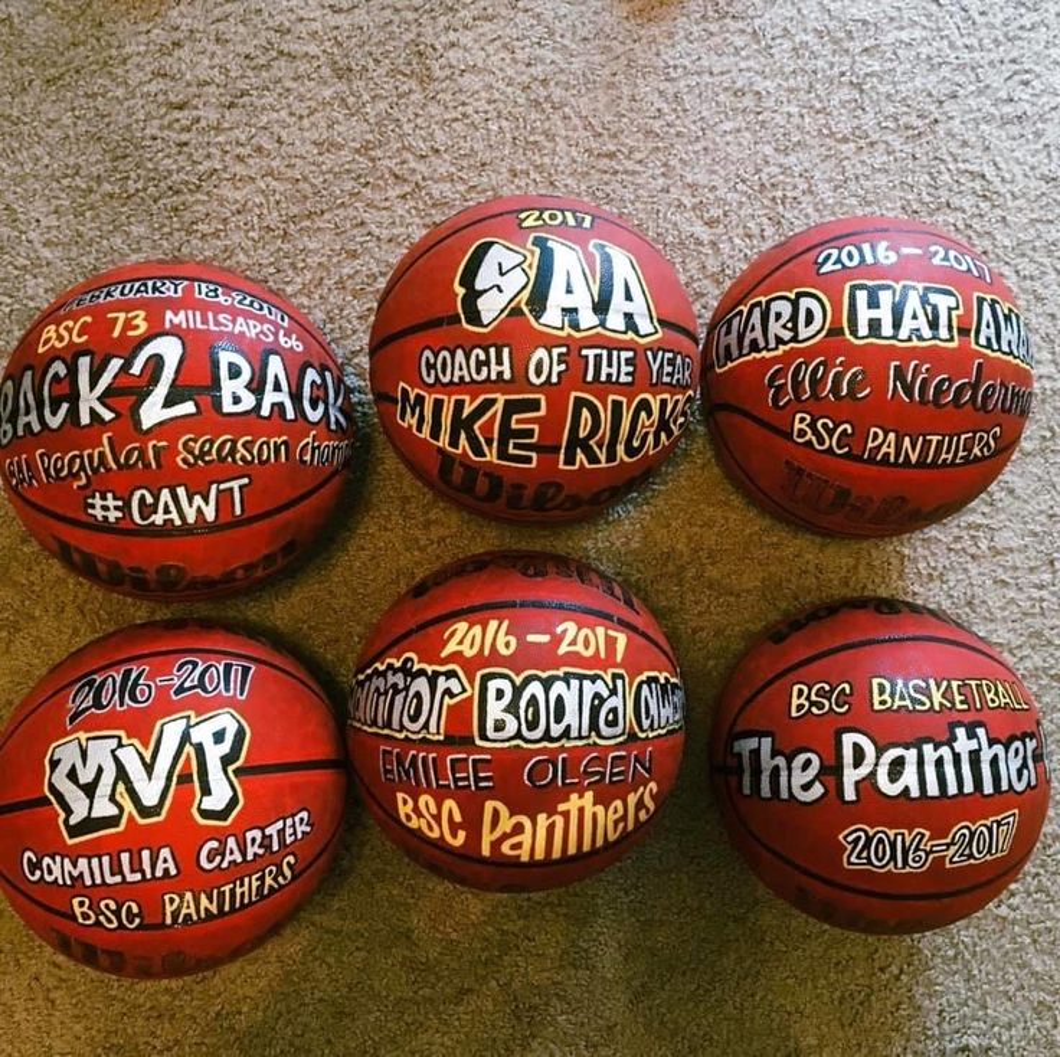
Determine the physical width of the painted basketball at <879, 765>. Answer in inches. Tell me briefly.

Probably around 9.2 inches.

